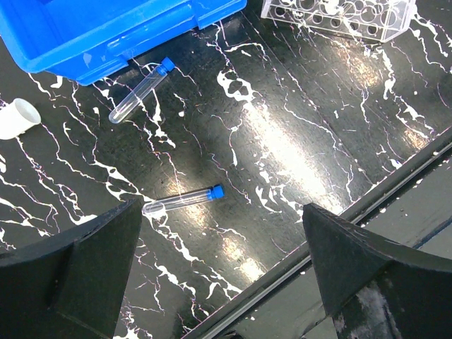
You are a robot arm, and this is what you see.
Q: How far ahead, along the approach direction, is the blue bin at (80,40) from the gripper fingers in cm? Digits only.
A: 11.9
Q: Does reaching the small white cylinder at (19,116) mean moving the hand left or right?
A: left
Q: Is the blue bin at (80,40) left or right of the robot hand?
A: left
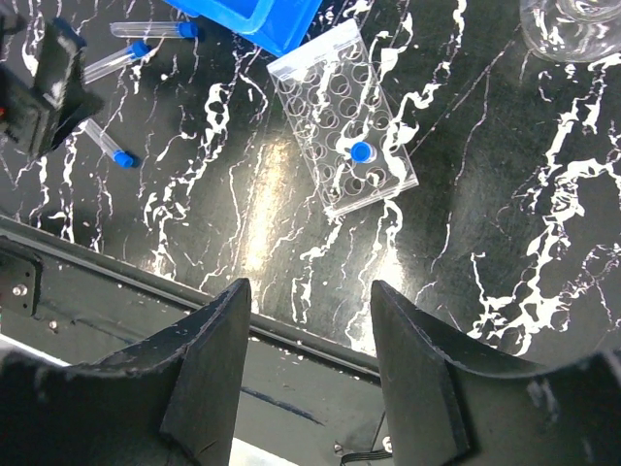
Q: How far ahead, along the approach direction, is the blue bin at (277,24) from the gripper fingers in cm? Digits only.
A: 21.2
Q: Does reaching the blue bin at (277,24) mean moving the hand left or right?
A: left
